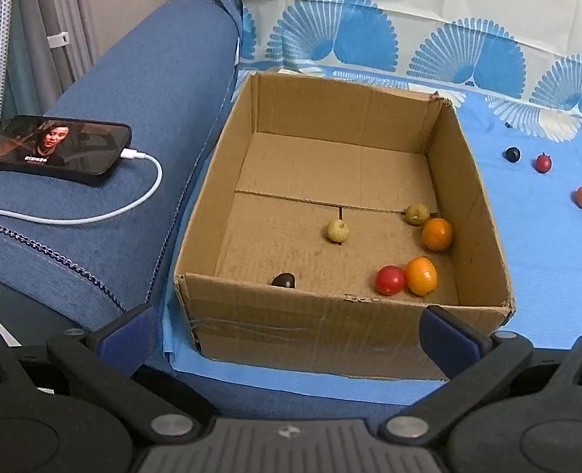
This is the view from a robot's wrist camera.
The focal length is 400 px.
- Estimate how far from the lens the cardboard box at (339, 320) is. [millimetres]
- 308 mm
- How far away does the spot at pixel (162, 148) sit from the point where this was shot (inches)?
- 16 in
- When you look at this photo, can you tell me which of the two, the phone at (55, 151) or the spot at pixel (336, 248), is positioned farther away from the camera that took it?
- the spot at pixel (336, 248)
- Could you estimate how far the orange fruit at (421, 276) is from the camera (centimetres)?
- 39 cm
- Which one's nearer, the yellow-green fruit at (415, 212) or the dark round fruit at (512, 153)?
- the yellow-green fruit
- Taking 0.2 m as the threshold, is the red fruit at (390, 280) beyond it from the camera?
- yes
